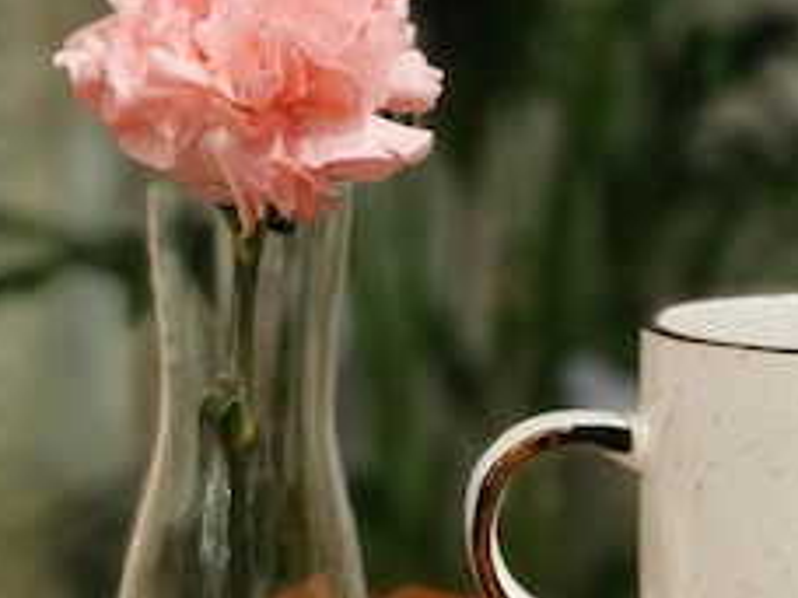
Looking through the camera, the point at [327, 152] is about 47.7 cm away.
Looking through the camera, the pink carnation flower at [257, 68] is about 47.2 cm away.
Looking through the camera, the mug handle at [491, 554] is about 51.0 cm away.
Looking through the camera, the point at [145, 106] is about 47.1 cm away.
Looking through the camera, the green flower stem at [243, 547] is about 49.5 cm away.
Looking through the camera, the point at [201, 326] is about 49.6 cm away.
